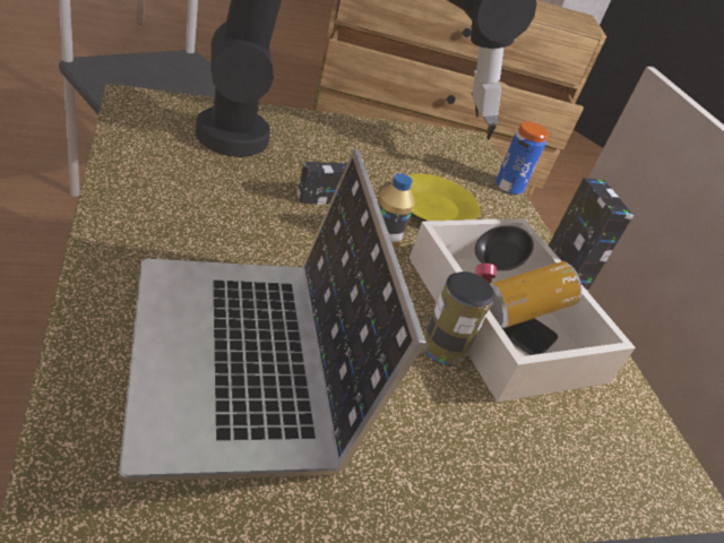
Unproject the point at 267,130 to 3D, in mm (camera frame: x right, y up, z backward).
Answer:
(-177, 264, -1208)

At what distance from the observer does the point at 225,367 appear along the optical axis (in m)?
0.784

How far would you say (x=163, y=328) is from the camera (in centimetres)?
80.9

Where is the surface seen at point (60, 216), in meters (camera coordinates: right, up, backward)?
(-0.940, 0.171, -2.012)

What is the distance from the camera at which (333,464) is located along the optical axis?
716 millimetres

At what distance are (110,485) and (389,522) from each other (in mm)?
291

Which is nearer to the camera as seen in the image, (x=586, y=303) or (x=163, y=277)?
(x=163, y=277)

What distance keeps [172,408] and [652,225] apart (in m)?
1.153

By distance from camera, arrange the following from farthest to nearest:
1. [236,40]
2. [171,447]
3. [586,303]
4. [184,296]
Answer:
[236,40]
[586,303]
[184,296]
[171,447]

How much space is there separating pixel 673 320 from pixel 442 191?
1.906ft

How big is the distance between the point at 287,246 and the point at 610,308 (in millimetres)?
915

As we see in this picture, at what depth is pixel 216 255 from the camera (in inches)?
37.72

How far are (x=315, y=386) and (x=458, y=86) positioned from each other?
1.399m

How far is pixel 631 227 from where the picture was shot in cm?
150.7

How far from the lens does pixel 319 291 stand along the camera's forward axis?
0.871 meters

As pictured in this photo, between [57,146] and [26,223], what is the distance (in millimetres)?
457

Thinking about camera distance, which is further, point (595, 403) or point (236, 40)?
point (236, 40)

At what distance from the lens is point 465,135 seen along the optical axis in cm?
147.7

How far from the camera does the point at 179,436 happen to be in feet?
2.290

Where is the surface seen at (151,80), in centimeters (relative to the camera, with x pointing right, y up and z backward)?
(-60.4, 54.6, -184.8)

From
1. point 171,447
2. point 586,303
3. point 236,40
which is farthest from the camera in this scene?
point 236,40

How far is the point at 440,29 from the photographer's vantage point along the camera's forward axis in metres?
1.987

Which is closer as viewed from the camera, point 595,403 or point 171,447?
point 171,447
